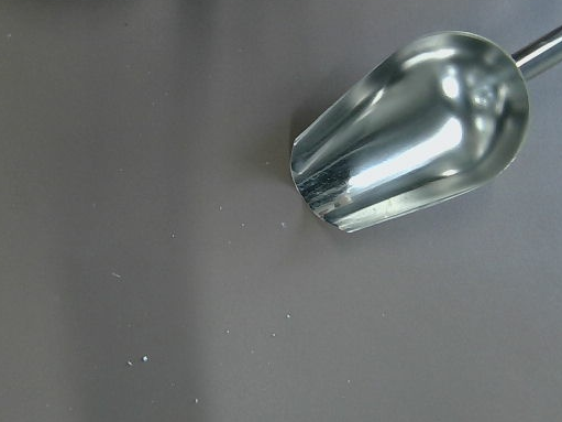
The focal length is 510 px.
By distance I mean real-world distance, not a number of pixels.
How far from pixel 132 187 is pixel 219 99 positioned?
8.3 centimetres

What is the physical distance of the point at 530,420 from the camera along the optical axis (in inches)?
14.45

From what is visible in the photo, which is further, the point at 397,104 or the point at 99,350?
the point at 99,350

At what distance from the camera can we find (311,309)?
0.353 m

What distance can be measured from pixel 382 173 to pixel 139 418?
0.234m

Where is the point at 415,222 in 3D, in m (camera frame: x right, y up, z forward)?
(0.091, -0.007, 0.352)

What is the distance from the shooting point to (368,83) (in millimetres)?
316

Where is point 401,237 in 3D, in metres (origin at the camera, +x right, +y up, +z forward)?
(0.082, -0.018, 0.352)

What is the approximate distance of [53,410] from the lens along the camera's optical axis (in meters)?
0.348

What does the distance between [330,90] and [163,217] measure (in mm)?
142

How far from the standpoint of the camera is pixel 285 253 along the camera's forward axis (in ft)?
1.143

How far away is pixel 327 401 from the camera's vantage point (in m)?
0.358

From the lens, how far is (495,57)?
303 mm

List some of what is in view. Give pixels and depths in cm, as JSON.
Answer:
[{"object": "metal scoop", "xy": [411, 134], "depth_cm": 32.4}]

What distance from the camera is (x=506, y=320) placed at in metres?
0.361
